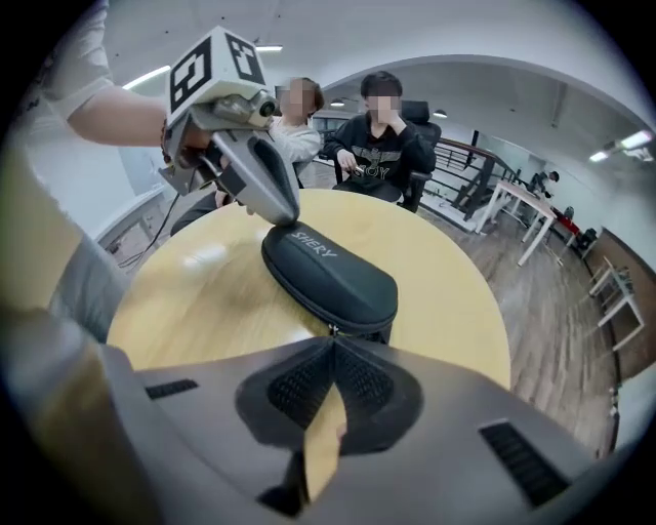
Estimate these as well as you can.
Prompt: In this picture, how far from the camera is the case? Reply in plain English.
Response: In camera coordinates, the case has a depth of 12.6 centimetres.

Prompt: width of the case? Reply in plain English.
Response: To grasp the case, the gripper must open about 6.1 centimetres.

